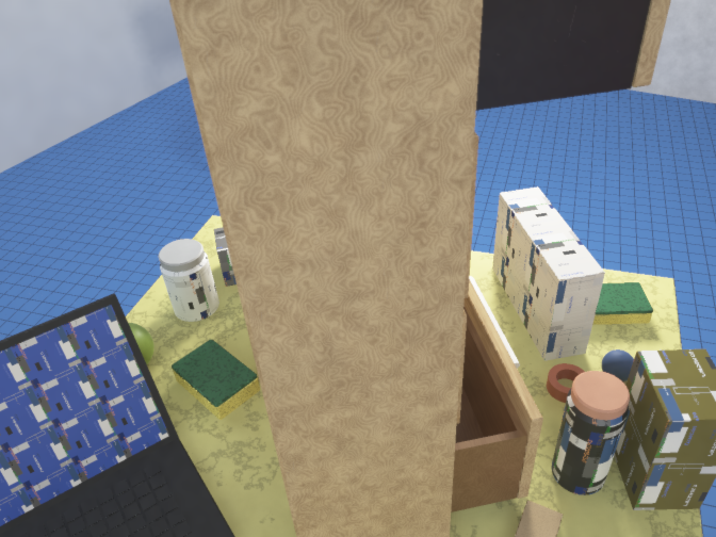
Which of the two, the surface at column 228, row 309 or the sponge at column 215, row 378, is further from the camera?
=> The surface at column 228, row 309.
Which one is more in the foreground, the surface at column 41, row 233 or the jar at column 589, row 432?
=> The jar at column 589, row 432.
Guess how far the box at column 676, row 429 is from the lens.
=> 23.7 in.
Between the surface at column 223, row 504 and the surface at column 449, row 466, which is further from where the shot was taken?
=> The surface at column 223, row 504.
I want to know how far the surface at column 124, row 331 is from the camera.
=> 28.8 in.
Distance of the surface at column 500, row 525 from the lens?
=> 27.1 in.
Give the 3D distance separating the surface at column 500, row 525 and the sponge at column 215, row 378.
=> 15.8 in.
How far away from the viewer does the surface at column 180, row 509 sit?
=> 28.1 in.
